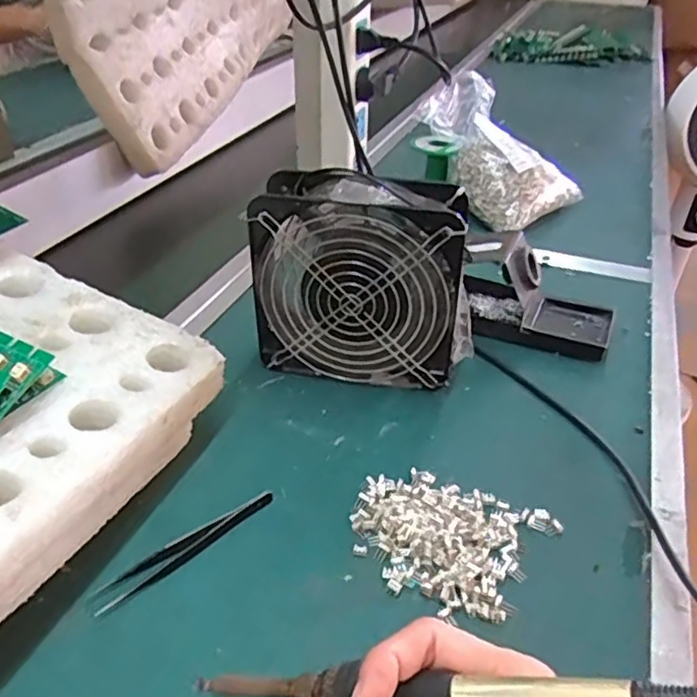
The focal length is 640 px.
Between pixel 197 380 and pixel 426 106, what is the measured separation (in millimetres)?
490

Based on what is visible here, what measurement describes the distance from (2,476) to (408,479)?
0.235m

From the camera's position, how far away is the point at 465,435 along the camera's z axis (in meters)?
0.458

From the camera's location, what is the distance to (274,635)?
34.1 centimetres

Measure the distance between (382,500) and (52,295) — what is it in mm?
260

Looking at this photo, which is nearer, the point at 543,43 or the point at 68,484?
the point at 68,484

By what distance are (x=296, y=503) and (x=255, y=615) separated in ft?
0.254

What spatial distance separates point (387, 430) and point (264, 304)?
13.1cm

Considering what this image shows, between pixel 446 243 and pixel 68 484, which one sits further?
pixel 446 243

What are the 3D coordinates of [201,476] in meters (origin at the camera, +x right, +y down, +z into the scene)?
(-0.098, 0.085, 0.423)

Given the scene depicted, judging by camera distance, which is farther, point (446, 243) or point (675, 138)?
point (675, 138)

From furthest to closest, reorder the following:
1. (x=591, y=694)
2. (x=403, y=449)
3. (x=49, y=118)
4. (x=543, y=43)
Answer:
(x=543, y=43) → (x=49, y=118) → (x=403, y=449) → (x=591, y=694)

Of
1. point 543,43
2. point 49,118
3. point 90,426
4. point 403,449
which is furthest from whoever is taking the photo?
point 543,43

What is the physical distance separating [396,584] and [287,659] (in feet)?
0.233

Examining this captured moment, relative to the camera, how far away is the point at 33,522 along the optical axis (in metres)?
0.295

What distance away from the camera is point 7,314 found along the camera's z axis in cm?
40.8

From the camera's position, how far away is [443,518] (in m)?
0.385

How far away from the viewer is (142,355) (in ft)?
1.346

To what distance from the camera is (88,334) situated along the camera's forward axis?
41.4cm

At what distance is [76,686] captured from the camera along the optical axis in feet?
1.031

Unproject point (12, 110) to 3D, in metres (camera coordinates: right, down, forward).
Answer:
(-0.578, -0.409, 1.101)

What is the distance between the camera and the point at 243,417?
1.531 ft

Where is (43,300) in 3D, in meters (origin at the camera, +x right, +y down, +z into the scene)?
(-0.203, -0.032, 0.426)
